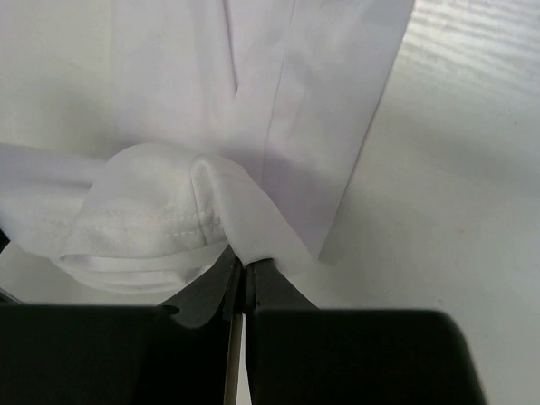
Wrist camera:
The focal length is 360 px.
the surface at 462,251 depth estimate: 22.2 cm
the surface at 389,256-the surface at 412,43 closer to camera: the surface at 412,43
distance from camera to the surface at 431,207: 22.0 cm
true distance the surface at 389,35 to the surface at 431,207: 10.4 cm
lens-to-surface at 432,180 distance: 21.5 cm
